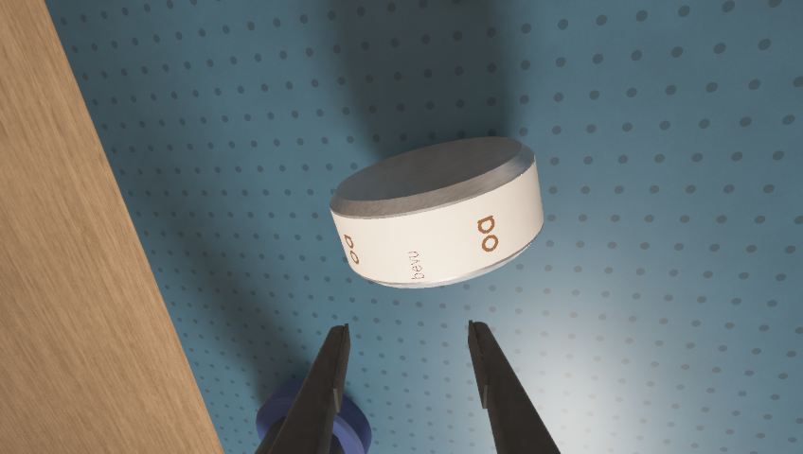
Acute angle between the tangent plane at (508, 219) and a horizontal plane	47 deg
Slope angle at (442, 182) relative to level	90 deg
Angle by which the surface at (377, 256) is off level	22 deg
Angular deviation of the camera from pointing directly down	29 deg
